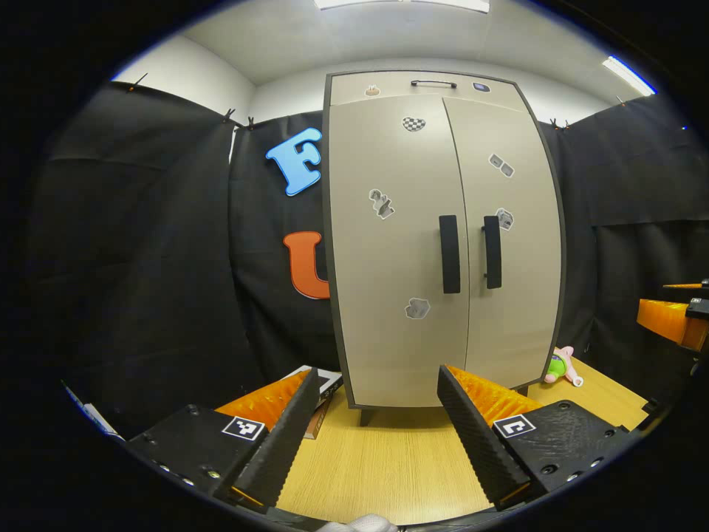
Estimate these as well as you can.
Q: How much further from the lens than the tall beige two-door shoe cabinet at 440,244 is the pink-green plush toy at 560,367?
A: 7.2 cm
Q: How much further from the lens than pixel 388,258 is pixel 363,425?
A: 12.1 cm
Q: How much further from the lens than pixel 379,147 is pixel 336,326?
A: 7.6 cm
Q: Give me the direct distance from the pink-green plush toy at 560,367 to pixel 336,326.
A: 71.4 cm
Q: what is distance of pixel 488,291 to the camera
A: 39.0 cm
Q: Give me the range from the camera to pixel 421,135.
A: 36.8 cm
